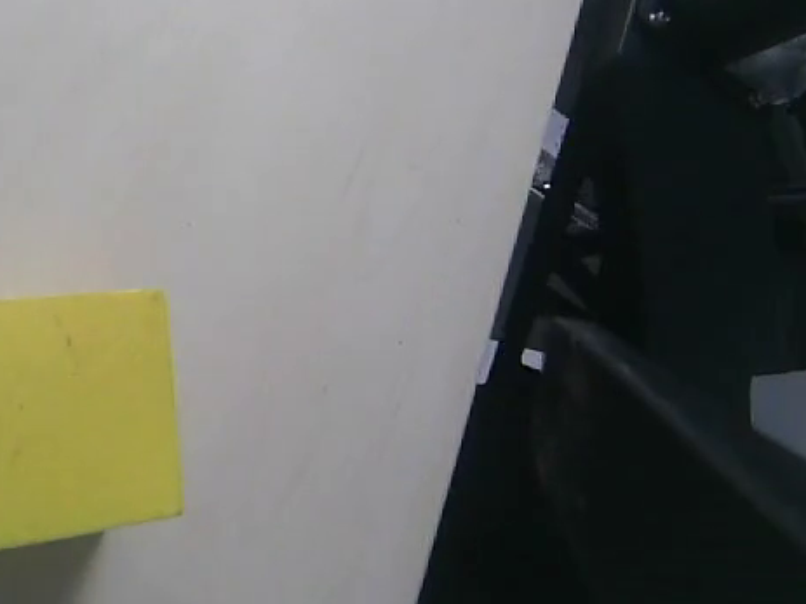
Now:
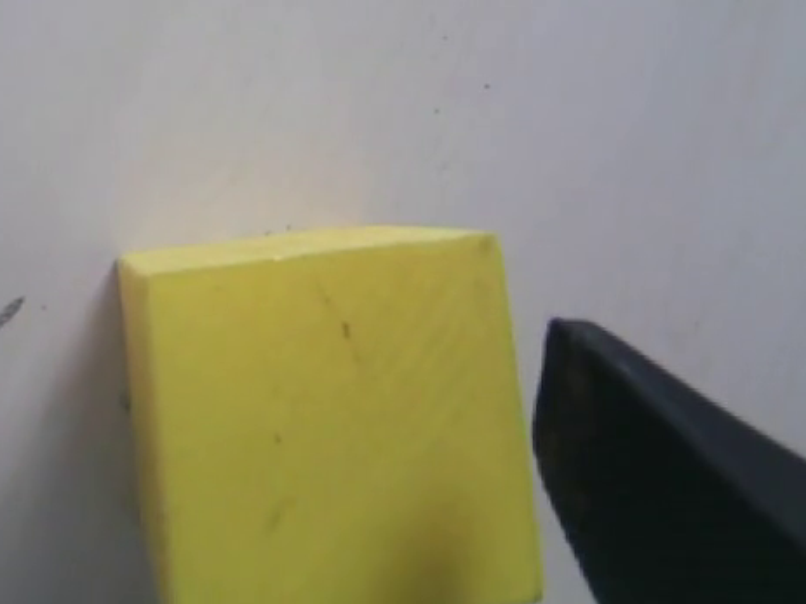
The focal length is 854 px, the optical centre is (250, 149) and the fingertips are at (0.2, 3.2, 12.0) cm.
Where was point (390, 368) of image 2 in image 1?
[95, 365]
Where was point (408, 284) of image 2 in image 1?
[108, 317]
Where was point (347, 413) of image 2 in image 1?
[66, 391]
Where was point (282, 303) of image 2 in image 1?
[31, 324]
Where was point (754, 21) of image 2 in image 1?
[363, 189]
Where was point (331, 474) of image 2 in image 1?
[54, 428]
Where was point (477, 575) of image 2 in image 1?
[142, 494]
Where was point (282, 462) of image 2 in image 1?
[23, 421]
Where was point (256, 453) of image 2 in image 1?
[8, 413]
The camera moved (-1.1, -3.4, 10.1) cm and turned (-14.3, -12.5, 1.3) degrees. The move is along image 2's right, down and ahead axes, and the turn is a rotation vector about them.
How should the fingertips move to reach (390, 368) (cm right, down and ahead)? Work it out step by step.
Match in image 1: (95, 365)
Lens distortion: small
Without the rotation = (95, 365) rotated by (14.3, 12.5, -1.3) degrees = (288, 146)
Shift in y = 146 - 368 = -222 px
Pixels from centre = 146 - 149 = -3 px
Depth = (focal length * move down - pixels from centre * move ahead) / shift = (854 * (-3.4) - (-3) * 10.1) / (-222) = (-2903.6 - (-30.3)) / (-222) = -2873.3 / (-222) = 12.9 cm
Right of the camera = (x - centre x) * depth / focal length = (390 - 250) * 12.9 / 854 = 2.1 cm
Down from the camera = (y - centre y) * depth / focal length = (368 - 149) * 12.9 / 854 = 3.3 cm
Offset = (right, down, depth) - fingertips = (2.1, 3.3, 12.9) - (0.2, 3.2, 12.0) = (1.9, 0.1, 0.9) cm
Between the fingers? maybe
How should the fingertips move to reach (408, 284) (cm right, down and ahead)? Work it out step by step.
Match in image 1: (108, 317)
Lens distortion: small
Without the rotation = (108, 317) rotated by (14.3, 12.5, -1.3) degrees = (299, 101)
Shift in y = 101 - 284 = -183 px
Pixels from centre = 101 - 149 = -48 px
Depth = (focal length * move down - pixels from centre * move ahead) / shift = (854 * (-3.4) - (-48) * 10.1) / (-183) = (-2903.6 - (-484.8)) / (-183) = -2418.8 / (-183) = 13.2 cm
Right of the camera = (x - centre x) * depth / focal length = (408 - 250) * 13.2 / 854 = 2.4 cm
Down from the camera = (y - centre y) * depth / focal length = (284 - 149) * 13.2 / 854 = 2.1 cm
Offset = (right, down, depth) - fingertips = (2.4, 2.1, 13.2) - (0.2, 3.2, 12.0) = (2.2, -1.1, 1.2) cm
Between the fingers? no
